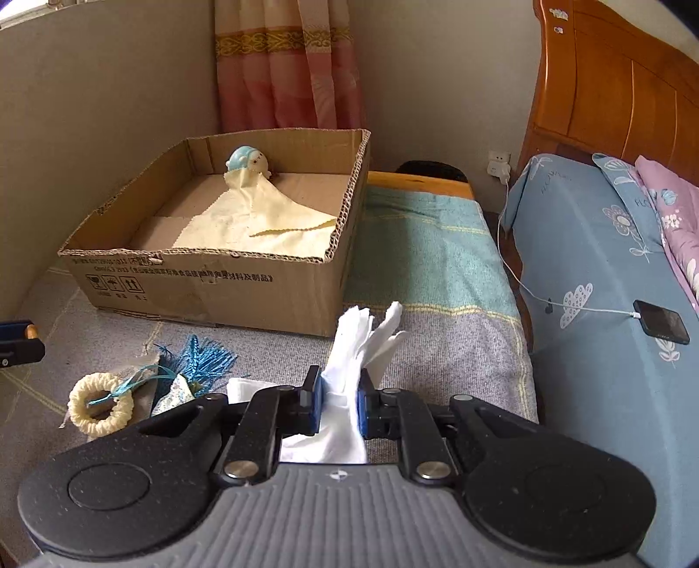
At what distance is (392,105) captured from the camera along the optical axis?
37.86 inches

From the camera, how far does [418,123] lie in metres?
0.997

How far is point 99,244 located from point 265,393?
282 millimetres

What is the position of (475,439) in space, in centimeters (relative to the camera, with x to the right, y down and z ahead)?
(3.2, 3.2, 6.6)

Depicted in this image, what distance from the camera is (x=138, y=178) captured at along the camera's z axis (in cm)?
29.7

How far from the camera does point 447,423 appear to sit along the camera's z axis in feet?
0.269

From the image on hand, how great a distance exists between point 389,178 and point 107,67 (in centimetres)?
49.7

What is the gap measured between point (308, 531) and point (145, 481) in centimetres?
3.2

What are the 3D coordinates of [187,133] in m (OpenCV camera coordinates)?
(-0.340, -0.375, 0.601)

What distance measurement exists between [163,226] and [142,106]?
348 mm

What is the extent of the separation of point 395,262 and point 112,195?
474mm

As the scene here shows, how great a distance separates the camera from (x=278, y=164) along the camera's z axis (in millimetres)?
381

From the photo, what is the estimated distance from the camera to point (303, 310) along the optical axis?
212 millimetres

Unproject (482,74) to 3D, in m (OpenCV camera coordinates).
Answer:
(0.473, -0.751, 0.811)

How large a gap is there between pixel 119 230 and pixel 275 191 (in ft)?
0.578

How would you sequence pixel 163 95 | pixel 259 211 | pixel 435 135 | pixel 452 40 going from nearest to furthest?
pixel 259 211, pixel 163 95, pixel 452 40, pixel 435 135

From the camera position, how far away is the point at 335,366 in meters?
0.132

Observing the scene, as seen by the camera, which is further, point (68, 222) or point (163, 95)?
point (163, 95)

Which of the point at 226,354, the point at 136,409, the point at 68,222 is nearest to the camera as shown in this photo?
the point at 136,409

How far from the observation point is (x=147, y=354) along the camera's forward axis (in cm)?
22.8

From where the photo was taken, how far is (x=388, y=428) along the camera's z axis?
0.092 m

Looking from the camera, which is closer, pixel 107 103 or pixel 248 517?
pixel 248 517
